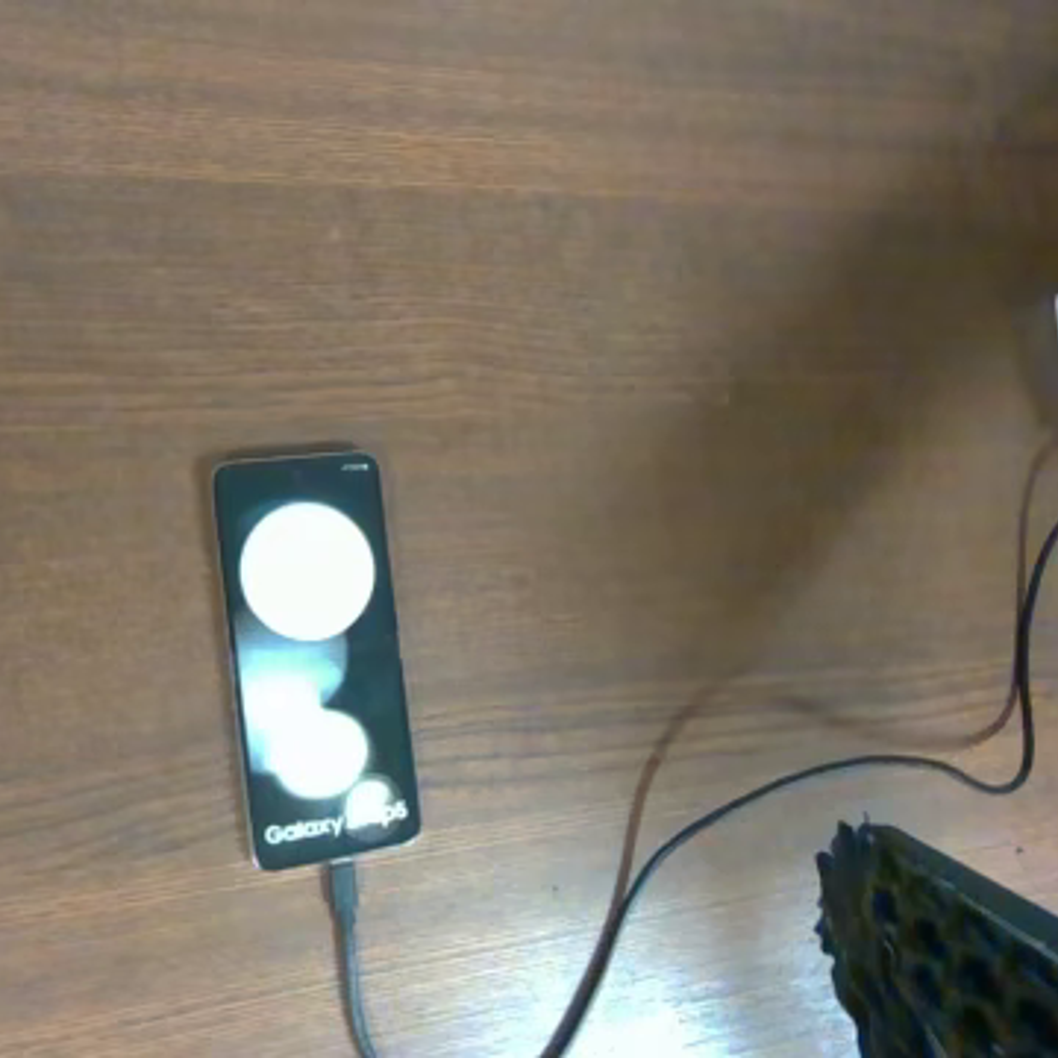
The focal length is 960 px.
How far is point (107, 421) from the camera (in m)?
0.385
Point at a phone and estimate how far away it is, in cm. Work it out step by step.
Pixel: (330, 783)
Endpoints: (295, 457), (337, 857)
Span in pixels = √((337 - 295)² + (857 - 457)²) = 402 px
Actual span ≈ 16.6 cm
Depth = focal length · actual span / span in pixels = 960 · 16.6 / 402 = 39.6 cm
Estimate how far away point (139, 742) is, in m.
0.375
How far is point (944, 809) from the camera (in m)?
0.491
